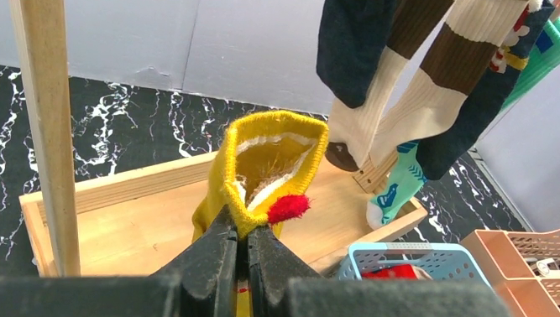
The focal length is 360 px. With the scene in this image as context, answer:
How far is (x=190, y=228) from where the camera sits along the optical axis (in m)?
0.503

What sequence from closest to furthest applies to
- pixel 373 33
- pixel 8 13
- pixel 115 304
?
1. pixel 115 304
2. pixel 373 33
3. pixel 8 13

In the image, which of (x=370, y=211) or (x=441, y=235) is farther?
(x=441, y=235)

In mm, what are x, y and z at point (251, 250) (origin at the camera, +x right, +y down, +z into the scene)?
(-8, 25, 97)

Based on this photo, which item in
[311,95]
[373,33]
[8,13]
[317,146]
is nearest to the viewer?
[317,146]

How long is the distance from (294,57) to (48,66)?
602mm

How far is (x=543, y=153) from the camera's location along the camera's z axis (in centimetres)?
86.5

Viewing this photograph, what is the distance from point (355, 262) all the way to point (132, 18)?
53.4cm

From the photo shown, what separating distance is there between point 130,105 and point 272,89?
0.289 metres

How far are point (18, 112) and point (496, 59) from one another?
666 mm

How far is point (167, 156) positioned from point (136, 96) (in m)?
0.159

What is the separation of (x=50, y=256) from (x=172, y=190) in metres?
0.201

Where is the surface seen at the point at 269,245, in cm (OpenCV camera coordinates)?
(-0.3, 2.4, 10.0)

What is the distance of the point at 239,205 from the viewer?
11.5 centimetres

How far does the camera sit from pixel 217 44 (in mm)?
677

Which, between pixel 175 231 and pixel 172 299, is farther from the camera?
pixel 175 231

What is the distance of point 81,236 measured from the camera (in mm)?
437

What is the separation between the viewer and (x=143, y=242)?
462 millimetres

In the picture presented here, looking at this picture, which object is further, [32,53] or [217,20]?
[217,20]

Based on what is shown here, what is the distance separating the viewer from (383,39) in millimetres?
359

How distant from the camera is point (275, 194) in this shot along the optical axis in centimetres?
13.2

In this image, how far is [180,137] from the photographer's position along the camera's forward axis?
0.633m

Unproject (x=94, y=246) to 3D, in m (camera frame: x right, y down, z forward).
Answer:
(-0.234, 0.112, 0.434)
